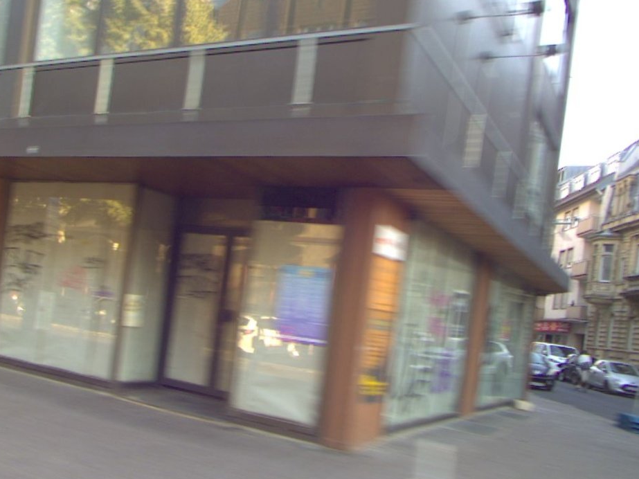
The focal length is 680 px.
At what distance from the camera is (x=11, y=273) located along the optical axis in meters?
9.89

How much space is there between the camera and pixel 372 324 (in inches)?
296

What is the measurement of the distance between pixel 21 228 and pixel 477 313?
7.55m

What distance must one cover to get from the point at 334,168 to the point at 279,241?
1545 millimetres

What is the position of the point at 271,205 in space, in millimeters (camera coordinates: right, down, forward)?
(-579, -374, 8115)

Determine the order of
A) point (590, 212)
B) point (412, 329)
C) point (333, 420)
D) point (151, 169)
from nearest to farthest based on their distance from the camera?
point (333, 420), point (151, 169), point (412, 329), point (590, 212)

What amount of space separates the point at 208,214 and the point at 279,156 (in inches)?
129

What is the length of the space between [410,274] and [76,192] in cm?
476

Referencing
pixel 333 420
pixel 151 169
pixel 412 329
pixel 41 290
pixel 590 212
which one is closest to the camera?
pixel 333 420

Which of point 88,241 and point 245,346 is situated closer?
point 245,346

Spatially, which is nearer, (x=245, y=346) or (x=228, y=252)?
(x=245, y=346)

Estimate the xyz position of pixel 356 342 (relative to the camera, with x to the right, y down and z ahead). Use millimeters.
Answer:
(390, 1067, 7357)

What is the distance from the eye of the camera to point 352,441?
7298 millimetres

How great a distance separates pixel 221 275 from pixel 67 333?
7.66 ft

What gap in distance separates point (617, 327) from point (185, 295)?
124 ft

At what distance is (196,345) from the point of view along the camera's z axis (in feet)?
31.2

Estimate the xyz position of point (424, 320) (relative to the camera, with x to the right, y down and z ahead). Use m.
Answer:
(1.39, 1.06, 9.39)

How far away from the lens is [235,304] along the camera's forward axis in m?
9.27

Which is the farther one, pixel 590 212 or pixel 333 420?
pixel 590 212

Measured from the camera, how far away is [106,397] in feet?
27.8

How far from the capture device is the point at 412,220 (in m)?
8.30

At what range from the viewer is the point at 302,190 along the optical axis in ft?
26.3

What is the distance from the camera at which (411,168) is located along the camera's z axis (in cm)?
646
